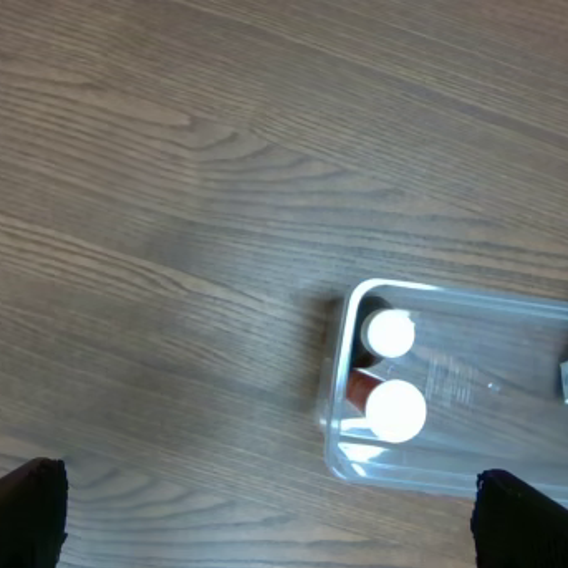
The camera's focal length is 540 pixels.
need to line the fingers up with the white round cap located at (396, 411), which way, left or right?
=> right
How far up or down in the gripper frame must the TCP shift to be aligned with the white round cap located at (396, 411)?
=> down: 4.5 in
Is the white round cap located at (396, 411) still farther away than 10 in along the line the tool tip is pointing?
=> no
